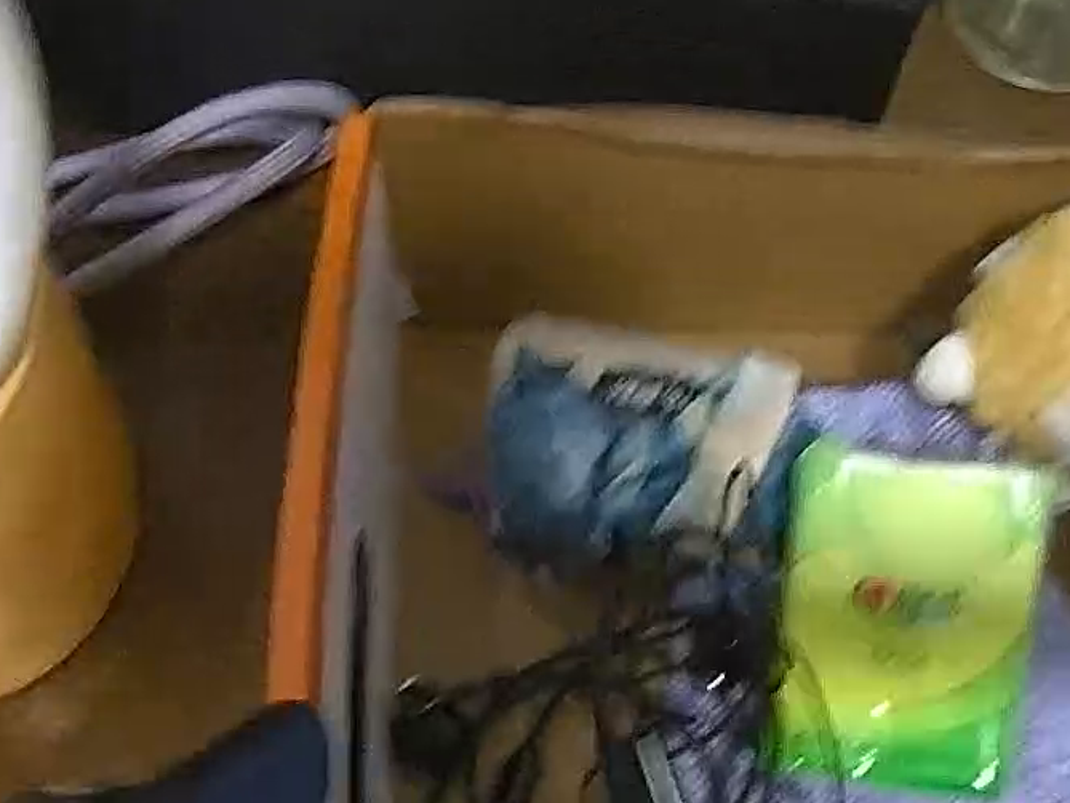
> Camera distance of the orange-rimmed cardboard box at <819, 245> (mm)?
approximately 267 millimetres
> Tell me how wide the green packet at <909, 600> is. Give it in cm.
approximately 4.7 centimetres
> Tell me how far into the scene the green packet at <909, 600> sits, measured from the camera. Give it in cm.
approximately 22.2 centimetres
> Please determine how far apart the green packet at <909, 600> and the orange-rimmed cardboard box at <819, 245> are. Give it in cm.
approximately 8.7 centimetres
